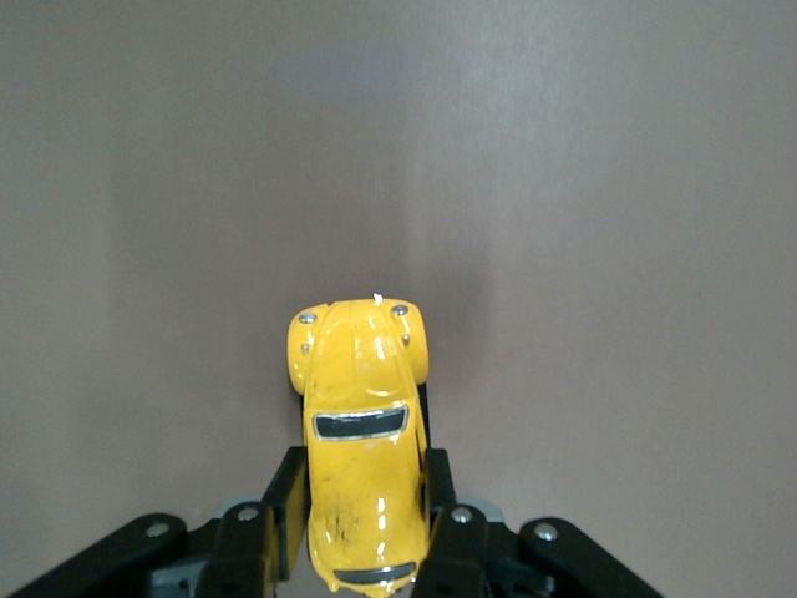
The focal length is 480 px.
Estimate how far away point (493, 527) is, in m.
0.120
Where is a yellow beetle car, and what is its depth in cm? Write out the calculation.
Position in the image: (358, 355)
Endpoints: (308, 454), (425, 441)
Apparent size = √((425 − 308)² + (454 − 441)²) = 118 px
True size ≈ 3.6 cm
Depth = focal length × true size ÷ apparent size = 480 × 3.6 ÷ 118 = 14.6 cm
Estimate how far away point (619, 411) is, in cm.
17.4
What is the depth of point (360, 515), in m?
0.142
